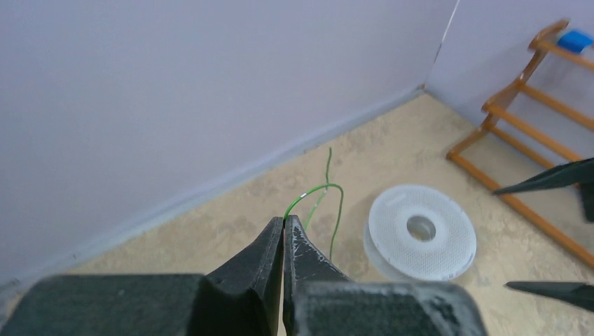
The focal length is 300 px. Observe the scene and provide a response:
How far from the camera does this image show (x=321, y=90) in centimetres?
70.8

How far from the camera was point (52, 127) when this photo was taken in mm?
428

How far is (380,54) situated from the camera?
744mm

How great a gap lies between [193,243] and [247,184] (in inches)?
6.95

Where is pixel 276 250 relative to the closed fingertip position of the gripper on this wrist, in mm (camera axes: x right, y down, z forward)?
(0, 1, -50)

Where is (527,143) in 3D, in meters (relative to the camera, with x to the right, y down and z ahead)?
(0.575, -0.071, 0.759)

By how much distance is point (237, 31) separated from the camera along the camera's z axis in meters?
0.49

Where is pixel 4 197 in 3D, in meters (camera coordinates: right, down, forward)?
(-0.454, 0.041, 0.456)

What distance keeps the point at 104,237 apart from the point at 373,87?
73.0 cm

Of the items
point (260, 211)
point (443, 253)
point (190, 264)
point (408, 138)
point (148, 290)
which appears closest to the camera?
point (148, 290)

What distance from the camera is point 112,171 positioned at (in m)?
0.53

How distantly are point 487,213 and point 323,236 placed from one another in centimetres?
37.2

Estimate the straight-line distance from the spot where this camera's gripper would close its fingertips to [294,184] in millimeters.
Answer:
558

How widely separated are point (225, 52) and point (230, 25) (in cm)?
4.4

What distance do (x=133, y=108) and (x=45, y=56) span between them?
0.12 metres

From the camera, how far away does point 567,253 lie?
1.999 feet

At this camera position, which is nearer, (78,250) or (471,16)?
(78,250)

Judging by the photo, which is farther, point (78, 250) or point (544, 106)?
point (544, 106)

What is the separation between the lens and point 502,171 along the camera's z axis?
0.73 metres

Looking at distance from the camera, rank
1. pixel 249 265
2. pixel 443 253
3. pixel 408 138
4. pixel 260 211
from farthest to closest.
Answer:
pixel 408 138 → pixel 260 211 → pixel 443 253 → pixel 249 265

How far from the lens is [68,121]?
435 millimetres

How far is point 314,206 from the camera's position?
0.67 metres

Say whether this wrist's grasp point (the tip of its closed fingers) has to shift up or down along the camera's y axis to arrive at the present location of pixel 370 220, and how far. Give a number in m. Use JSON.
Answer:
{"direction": "down", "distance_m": 0.071}

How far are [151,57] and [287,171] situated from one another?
1.253 ft

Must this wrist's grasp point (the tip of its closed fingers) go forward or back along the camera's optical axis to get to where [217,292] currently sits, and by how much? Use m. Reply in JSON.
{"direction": "back", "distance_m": 0.108}

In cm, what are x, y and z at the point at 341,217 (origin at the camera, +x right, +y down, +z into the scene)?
(8.7, 10.1, 65.5)

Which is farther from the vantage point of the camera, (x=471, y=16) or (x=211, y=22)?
(x=471, y=16)
